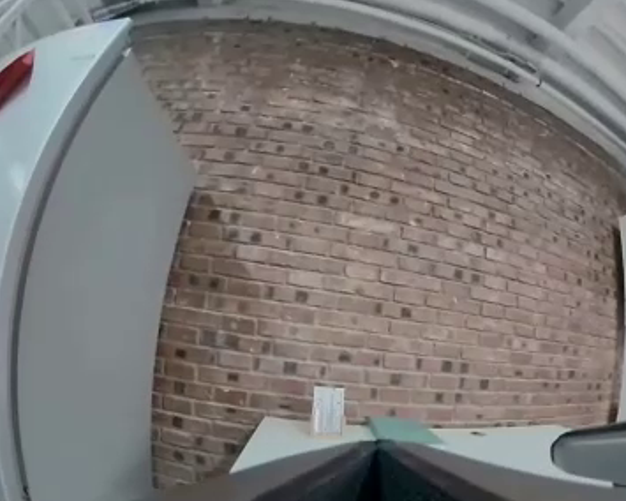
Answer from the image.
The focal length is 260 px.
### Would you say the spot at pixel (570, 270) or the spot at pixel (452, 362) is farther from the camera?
spot at pixel (570, 270)

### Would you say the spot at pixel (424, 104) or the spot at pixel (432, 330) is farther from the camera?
spot at pixel (424, 104)

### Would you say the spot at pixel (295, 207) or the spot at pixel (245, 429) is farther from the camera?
spot at pixel (295, 207)

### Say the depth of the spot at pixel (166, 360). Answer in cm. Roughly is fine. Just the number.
79

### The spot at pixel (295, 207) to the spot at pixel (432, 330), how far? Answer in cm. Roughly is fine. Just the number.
64

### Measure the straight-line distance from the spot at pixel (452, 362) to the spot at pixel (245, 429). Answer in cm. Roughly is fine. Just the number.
74

